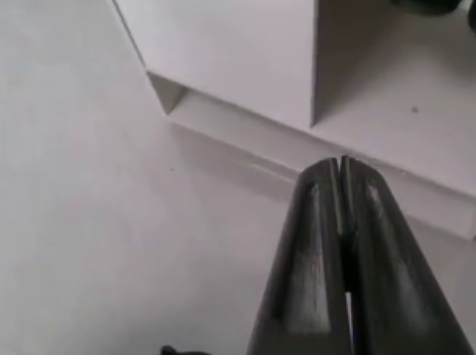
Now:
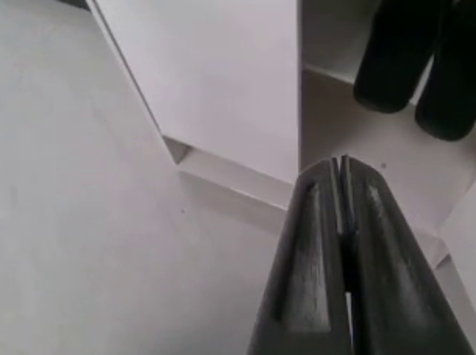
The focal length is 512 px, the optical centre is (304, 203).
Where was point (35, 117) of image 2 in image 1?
[6, 62]
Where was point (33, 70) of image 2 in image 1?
[7, 10]
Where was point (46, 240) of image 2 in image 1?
[9, 199]
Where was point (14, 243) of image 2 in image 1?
out of view
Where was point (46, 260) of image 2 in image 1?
[8, 222]
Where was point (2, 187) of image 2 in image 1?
out of view
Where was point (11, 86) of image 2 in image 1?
out of view
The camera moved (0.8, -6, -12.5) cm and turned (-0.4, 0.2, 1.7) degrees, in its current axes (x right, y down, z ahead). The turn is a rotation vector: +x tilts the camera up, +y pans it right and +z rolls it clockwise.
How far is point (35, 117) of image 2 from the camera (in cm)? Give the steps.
In image 1: (6, 62)
Lens distortion: small
Without the rotation = (6, 62) rotated by (0.4, -0.2, -1.7) degrees = (-1, 67)
Parallax in y = 67 − 117 = -50 px
Pixels from centre = 67 − 203 = -136 px
Depth = (focal length × move down − pixels from centre × move ahead) ÷ parallax = (512 × (-6) − (-136) × (-12.5)) ÷ (-50) = (-3072 − 1700) ÷ (-50) = -4772 ÷ (-50) = 95.4 cm
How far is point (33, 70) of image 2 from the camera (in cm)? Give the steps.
In image 1: (7, 10)
Lens distortion: small
Without the rotation = (7, 10) rotated by (0.4, -0.2, -1.7) degrees = (-2, 14)
Parallax in y = 14 − 70 = -56 px
Pixels from centre = 14 − 203 = -189 px
Depth = (focal length × move down − pixels from centre × move ahead) ÷ parallax = (512 × (-6) − (-189) × (-12.5)) ÷ (-56) = (-3072 − 2362.5) ÷ (-56) = -5434.5 ÷ (-56) = 97.0 cm
